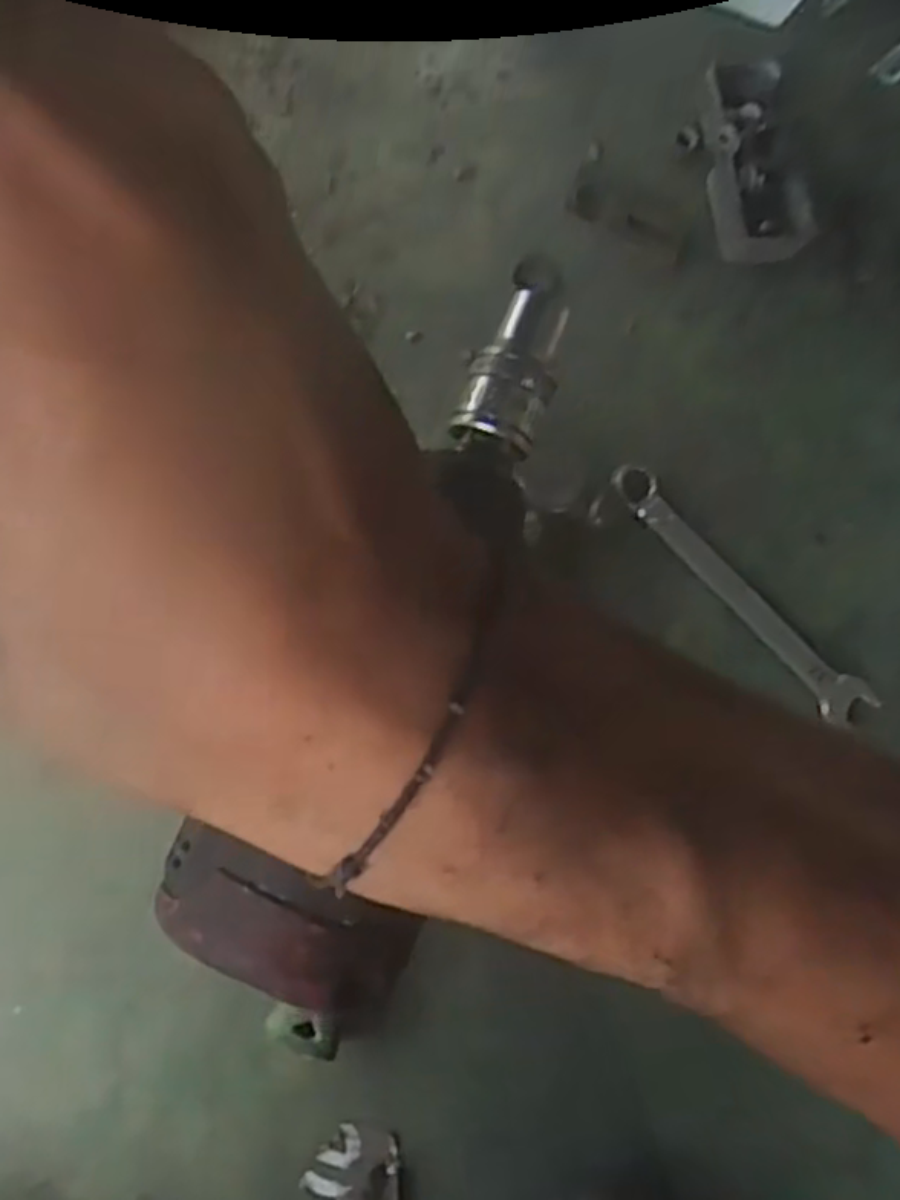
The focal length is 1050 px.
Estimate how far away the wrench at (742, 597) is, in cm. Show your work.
Opposite edges: (614, 471), (853, 709)
True size across the line of sight ~ 15.9 cm
Size in pixels = sqrt((853 - 614)**2 + (709 - 471)**2) = 337 px
Distance = focal length * true size / size in pixels = 1050 * 15.9 / 337 = 49.5 cm
